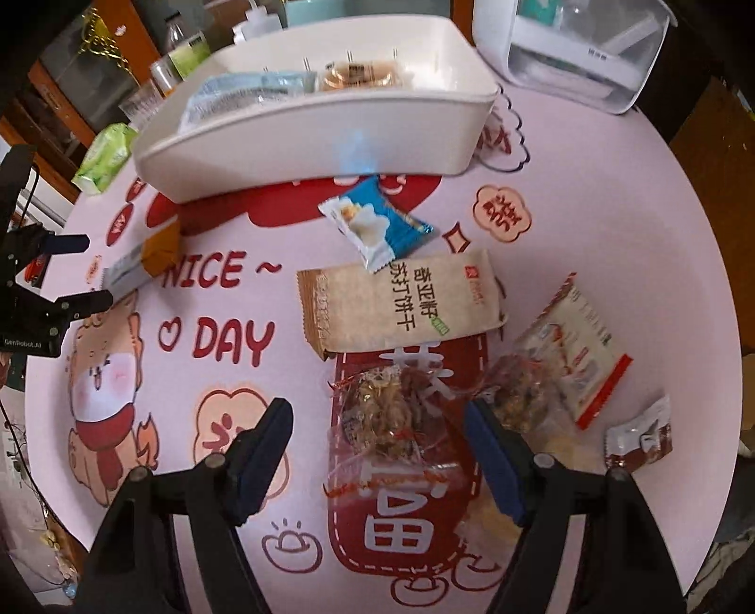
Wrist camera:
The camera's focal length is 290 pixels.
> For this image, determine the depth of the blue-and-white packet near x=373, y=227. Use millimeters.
174 millimeters.
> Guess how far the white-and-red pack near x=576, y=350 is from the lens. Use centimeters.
15.2 centimeters.
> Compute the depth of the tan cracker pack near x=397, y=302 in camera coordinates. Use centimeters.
17.0 centimeters.
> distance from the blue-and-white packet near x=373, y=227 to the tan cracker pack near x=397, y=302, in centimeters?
5.1 centimeters.
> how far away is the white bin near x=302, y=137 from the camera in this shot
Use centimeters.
16.5 centimeters.
